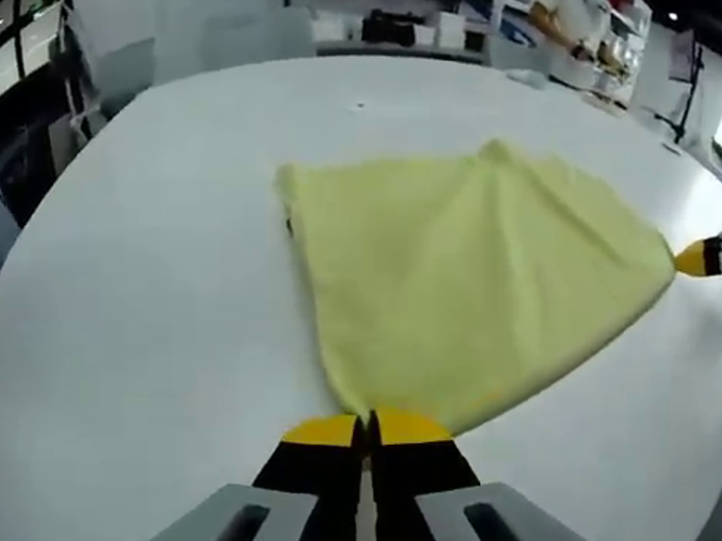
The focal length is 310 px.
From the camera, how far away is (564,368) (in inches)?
5.35

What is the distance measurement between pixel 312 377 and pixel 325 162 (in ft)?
0.671

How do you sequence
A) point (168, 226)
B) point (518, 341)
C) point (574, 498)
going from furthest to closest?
1. point (168, 226)
2. point (518, 341)
3. point (574, 498)

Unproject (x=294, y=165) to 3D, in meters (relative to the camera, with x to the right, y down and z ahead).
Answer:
(-0.060, -0.094, 0.266)

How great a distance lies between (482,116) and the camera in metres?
0.424

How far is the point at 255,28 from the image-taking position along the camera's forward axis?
905 millimetres

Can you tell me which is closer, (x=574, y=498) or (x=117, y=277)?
(x=574, y=498)

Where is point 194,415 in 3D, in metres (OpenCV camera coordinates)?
(-0.076, 0.066, 0.119)

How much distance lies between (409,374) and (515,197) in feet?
0.591

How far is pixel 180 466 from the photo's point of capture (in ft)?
0.331

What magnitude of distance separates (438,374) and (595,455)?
0.097m

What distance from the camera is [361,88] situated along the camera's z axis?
1.611 feet

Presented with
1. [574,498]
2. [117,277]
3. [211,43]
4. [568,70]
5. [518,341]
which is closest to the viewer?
[574,498]

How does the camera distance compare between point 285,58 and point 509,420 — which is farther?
point 285,58

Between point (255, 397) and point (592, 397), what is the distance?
0.564 ft

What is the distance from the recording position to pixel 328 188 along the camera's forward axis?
228 mm

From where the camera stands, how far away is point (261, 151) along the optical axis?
0.966 feet

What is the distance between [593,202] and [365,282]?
0.824ft

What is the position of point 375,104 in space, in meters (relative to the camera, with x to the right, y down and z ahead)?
(0.021, -0.244, 0.418)

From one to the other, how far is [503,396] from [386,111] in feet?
1.272

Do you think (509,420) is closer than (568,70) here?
Yes

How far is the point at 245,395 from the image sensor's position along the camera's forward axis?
5.07 inches

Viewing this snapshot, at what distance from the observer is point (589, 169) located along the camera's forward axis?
0.335 meters
